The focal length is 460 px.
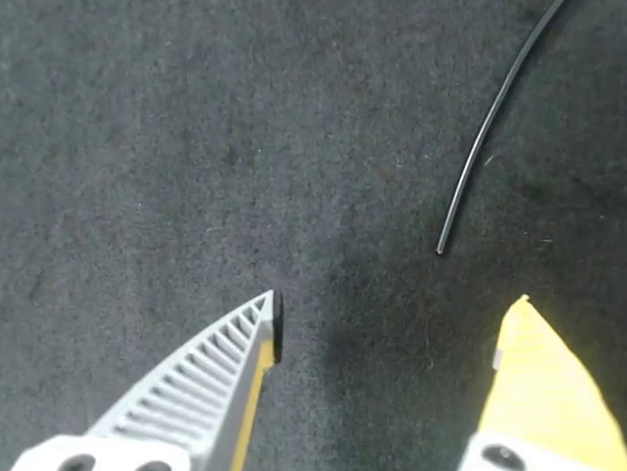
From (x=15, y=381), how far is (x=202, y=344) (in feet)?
0.346

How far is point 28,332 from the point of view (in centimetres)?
16.3

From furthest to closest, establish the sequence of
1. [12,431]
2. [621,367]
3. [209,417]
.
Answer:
[12,431] > [621,367] > [209,417]

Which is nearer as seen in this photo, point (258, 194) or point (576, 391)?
point (576, 391)

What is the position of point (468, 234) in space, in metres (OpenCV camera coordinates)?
(0.049, 0.000, 0.147)

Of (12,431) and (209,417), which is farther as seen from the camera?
(12,431)

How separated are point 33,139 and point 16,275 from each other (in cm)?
4.9

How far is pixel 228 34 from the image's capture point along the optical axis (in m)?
0.158

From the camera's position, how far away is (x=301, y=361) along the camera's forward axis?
151 mm

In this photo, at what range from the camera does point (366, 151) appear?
15.2 cm

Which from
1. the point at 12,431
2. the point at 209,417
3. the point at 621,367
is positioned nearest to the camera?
the point at 209,417

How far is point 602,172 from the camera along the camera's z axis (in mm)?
145

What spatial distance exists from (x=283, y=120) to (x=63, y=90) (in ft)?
0.265

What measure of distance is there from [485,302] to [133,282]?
11.6cm

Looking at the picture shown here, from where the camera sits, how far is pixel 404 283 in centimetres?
14.8

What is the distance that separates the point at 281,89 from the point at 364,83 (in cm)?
2.7

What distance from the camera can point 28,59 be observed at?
0.166 meters

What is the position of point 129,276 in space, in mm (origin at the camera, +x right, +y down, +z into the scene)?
(-63, 14, 159)

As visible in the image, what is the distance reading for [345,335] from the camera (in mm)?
150

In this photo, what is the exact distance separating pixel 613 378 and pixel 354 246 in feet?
0.286

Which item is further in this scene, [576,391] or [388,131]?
[388,131]

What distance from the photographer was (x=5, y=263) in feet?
0.539

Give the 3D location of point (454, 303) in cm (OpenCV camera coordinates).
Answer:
(4.4, 2.1, 14.7)
